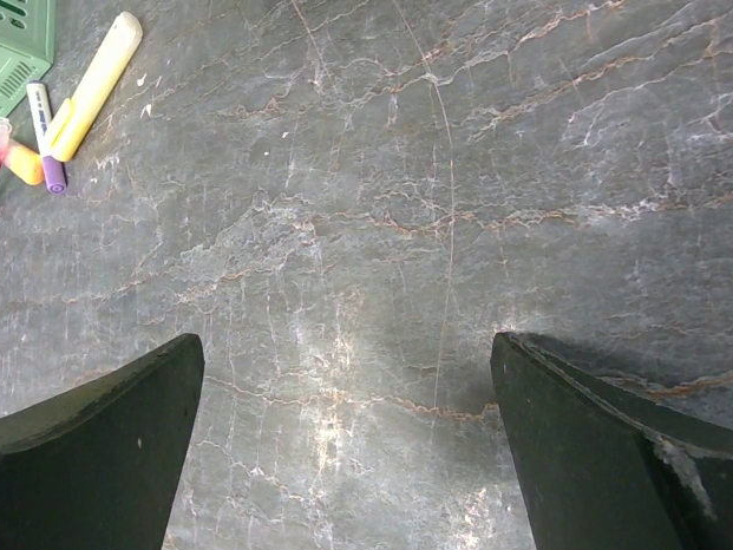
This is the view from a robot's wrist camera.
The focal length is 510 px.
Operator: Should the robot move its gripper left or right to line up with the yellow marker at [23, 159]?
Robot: left
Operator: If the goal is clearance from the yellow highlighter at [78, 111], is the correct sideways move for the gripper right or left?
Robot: right
